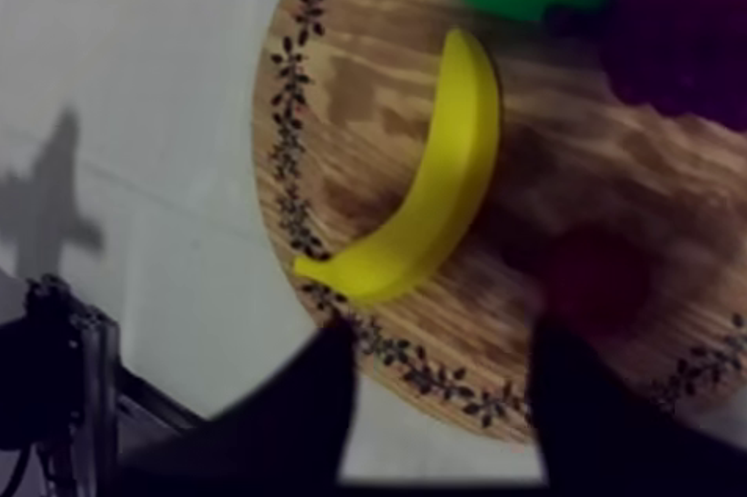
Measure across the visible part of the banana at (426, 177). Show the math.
True span ≈ 12.5 cm
Edges: (346, 296), (495, 77)
Span in pixels = √((495 - 346)² + (296 - 77)²) = 265 px
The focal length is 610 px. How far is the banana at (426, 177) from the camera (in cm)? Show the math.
Depth = focal length · true span / span in pixels = 610 · 12.5 / 265 = 28.8 cm
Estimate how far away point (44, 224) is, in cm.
41.2
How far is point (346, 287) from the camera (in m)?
0.291
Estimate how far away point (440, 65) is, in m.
0.292
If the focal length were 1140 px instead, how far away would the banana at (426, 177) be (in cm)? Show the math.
Depth = focal length · true span / span in pixels = 1140 · 12.5 / 265 = 53.8 cm
